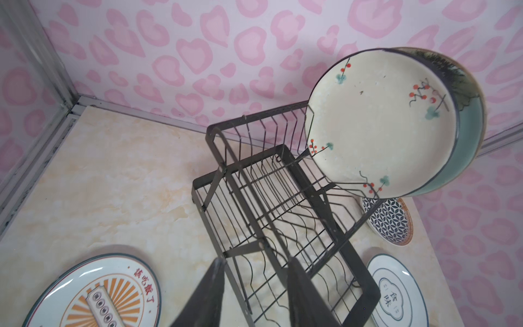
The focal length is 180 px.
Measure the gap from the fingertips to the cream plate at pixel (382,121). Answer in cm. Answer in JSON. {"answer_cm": 25.9}
